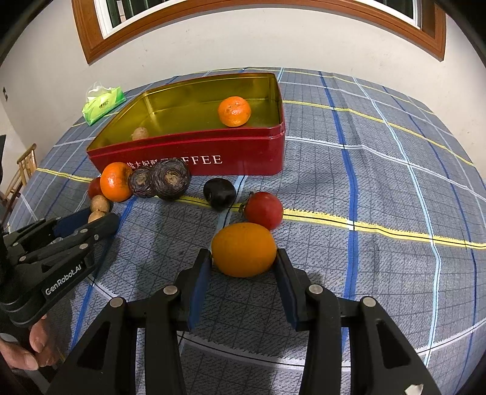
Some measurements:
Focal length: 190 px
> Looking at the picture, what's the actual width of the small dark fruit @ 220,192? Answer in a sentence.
The estimated width of the small dark fruit @ 220,192 is 2.4 centimetres.
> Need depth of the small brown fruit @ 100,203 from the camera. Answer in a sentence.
The small brown fruit @ 100,203 appears at a camera distance of 15.1 centimetres.
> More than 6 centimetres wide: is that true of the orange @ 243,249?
No.
